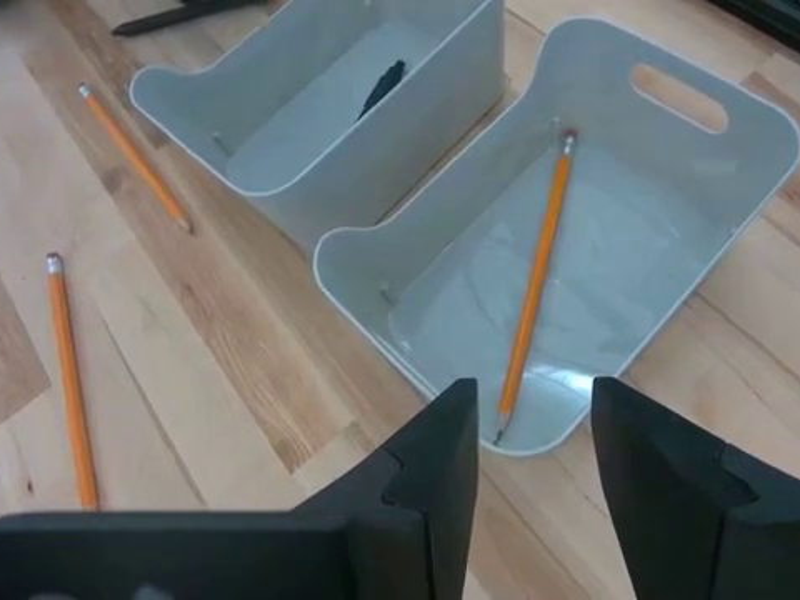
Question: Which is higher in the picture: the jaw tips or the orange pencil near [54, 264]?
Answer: The orange pencil near [54, 264]

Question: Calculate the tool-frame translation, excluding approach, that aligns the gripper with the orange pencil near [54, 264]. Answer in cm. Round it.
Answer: Left by 29 cm; down by 4 cm

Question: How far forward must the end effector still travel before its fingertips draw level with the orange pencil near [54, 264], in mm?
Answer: 245 mm

